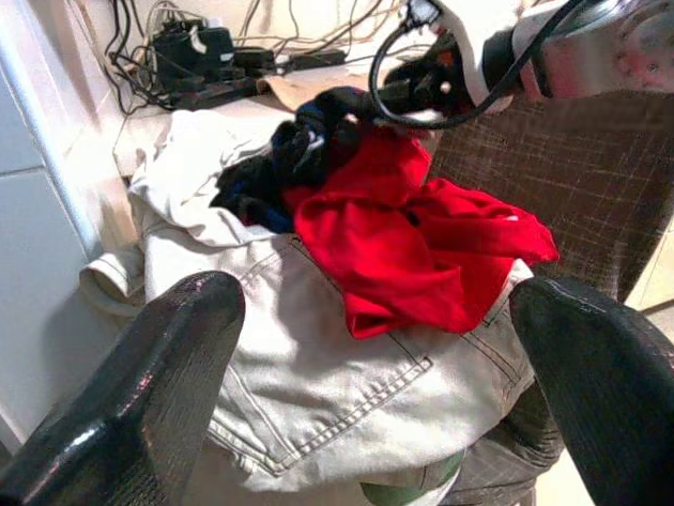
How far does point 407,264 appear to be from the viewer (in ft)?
0.989

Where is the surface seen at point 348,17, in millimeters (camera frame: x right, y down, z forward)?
(27, -548, 1001)

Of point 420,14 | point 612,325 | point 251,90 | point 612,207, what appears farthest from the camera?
point 251,90

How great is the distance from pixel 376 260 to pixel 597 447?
0.226m

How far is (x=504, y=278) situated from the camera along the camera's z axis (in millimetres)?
339

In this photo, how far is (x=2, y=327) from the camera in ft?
1.195

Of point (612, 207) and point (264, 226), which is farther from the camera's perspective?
point (612, 207)

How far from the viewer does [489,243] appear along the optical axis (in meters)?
0.344

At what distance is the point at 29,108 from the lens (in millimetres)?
309

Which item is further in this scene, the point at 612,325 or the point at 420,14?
the point at 420,14

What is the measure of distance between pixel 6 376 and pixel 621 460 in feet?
1.539

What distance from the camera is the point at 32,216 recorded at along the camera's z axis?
0.338 meters

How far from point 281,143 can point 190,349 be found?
13.98 inches

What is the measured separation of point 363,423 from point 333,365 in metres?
0.044

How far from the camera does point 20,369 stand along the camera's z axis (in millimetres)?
385

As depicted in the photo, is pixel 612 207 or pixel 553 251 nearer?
pixel 553 251

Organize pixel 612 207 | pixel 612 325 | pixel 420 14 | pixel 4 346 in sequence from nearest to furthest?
1. pixel 612 325
2. pixel 420 14
3. pixel 4 346
4. pixel 612 207

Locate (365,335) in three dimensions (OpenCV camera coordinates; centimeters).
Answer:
(1.8, 5.4, 27.7)

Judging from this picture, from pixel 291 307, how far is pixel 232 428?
9.3 centimetres

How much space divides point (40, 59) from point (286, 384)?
0.324 metres

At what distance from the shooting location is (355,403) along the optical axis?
0.294 m

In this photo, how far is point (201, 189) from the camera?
37.0 centimetres

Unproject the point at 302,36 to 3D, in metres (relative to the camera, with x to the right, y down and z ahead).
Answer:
(-0.079, -0.494, 0.987)
